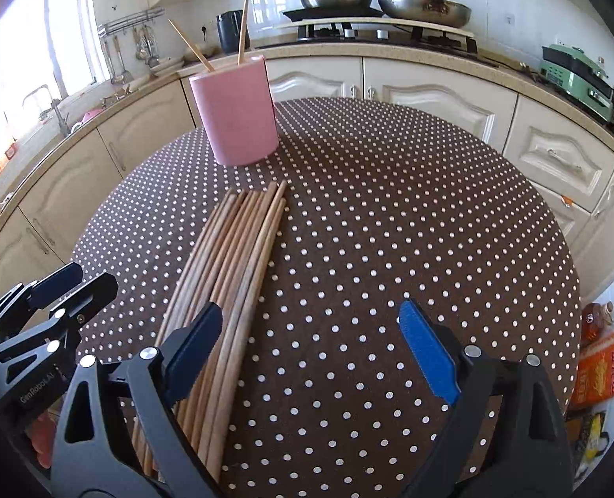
pixel (168, 85) depth estimate:
73.7 cm
camera-to-pixel (240, 75) distance:
17.9 cm
pixel (243, 100)-pixel (245, 321) closer to camera:
Pixel (245, 321)
foreground pick, pixel (250, 211) vs pixel (410, 414):
Pixel (410, 414)
pixel (483, 262) distance to camera:
14.3 cm
est. distance pixel (168, 85) to pixel (240, 75):
94.0 cm
pixel (250, 211) ↔ pixel (245, 321) distance:
9.5 cm
